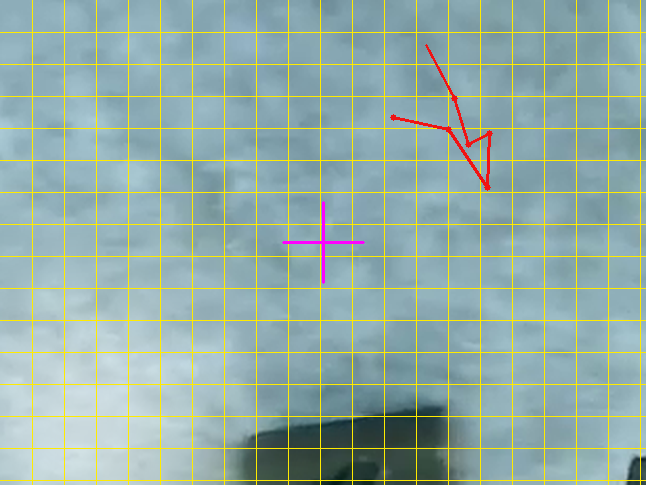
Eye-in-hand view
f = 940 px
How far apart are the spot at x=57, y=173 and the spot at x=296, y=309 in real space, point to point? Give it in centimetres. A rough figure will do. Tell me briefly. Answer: I'd say 4 cm.
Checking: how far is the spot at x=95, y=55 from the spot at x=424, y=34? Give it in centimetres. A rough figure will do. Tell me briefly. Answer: Just about 5 cm.
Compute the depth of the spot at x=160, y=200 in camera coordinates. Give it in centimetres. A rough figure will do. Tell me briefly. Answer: Close to 15 cm.
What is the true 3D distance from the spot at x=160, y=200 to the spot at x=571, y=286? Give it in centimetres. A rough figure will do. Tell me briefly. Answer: They're about 6 cm apart.
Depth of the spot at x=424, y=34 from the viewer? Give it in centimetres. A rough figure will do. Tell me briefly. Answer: Depth: 13 cm.
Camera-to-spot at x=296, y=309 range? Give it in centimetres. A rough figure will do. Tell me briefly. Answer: Roughly 15 cm.
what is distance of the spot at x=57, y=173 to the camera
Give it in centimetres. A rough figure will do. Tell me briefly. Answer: 15 cm or so.
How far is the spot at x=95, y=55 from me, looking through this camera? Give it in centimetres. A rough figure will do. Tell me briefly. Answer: I'd say 14 cm.
